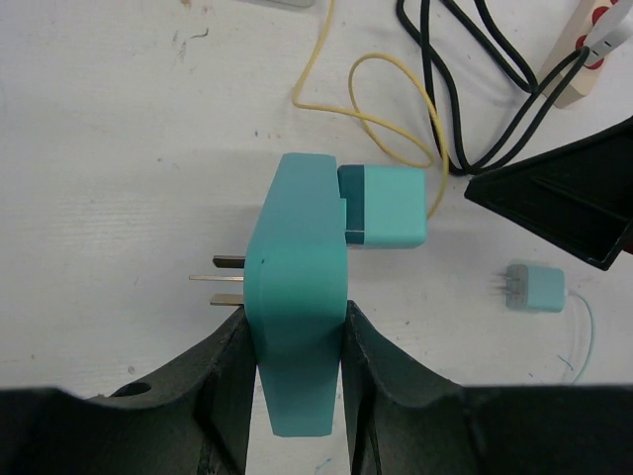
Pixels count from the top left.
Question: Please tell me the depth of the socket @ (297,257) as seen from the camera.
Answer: Around 11.7 cm.

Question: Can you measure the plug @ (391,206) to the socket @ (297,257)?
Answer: Around 8.6 cm.

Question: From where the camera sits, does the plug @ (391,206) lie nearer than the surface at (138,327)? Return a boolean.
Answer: True

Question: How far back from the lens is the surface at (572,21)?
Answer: Around 42.1 cm.

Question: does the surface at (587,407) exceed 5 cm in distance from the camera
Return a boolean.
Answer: False

